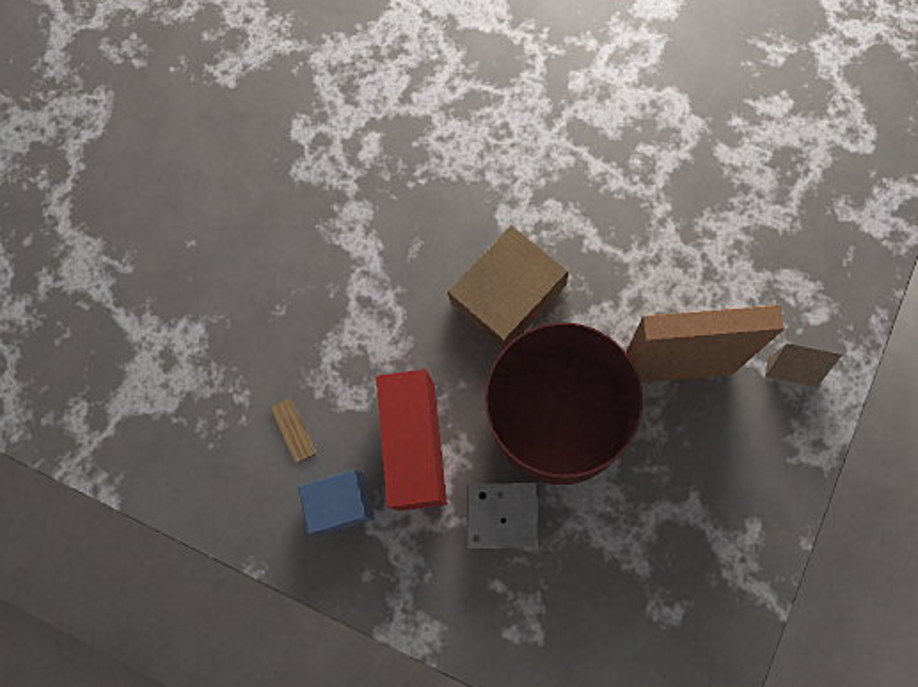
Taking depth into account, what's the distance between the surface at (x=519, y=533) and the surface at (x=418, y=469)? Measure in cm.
11
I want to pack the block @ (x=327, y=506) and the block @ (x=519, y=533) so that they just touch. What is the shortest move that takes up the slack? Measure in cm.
10
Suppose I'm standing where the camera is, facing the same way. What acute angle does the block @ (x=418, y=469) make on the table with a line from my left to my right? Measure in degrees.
84
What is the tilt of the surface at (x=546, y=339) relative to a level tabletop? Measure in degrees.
89
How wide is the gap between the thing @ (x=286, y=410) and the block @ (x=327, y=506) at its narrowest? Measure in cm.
3
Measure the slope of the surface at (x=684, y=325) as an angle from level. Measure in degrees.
0
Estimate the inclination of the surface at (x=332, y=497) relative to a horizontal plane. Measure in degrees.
0
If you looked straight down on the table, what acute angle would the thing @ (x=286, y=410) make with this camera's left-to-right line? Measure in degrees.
63
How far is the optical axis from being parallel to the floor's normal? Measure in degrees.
17
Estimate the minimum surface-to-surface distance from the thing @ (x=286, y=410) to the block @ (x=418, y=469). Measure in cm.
8
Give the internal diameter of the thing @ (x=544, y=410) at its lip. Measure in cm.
14
